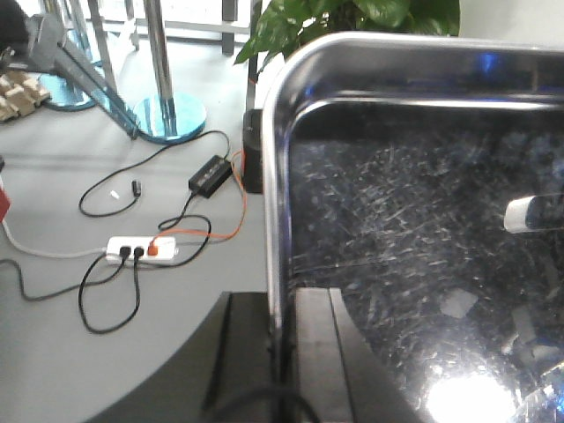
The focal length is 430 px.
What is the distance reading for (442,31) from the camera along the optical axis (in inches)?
48.69

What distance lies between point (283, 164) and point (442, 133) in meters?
0.078

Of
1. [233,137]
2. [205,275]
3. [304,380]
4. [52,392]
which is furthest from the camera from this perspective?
[233,137]

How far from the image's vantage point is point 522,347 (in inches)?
7.13

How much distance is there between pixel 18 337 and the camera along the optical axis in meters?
1.159

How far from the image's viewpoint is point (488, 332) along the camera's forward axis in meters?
0.180

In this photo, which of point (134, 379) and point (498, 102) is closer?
point (498, 102)

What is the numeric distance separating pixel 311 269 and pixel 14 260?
4.537 ft

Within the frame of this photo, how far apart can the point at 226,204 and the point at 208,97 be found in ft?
2.019

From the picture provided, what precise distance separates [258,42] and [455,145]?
1.261 meters

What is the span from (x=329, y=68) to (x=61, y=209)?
1462mm

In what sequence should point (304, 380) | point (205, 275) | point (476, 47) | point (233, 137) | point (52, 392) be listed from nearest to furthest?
1. point (304, 380)
2. point (476, 47)
3. point (52, 392)
4. point (205, 275)
5. point (233, 137)

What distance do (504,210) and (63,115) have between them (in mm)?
1835

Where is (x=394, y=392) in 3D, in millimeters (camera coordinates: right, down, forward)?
(20, 33, 72)

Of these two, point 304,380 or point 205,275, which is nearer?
point 304,380

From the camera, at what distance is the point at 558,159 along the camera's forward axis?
0.677 ft

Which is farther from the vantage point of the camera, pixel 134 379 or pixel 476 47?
pixel 134 379

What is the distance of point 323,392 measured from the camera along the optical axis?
2.93 inches

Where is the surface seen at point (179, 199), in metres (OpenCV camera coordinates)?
(-0.320, 0.026, 1.510)

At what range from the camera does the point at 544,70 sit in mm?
186

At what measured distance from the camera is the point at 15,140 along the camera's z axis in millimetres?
1632

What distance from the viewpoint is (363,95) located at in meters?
0.191

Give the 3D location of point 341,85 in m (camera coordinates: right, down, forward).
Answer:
(0.029, -0.045, 0.184)
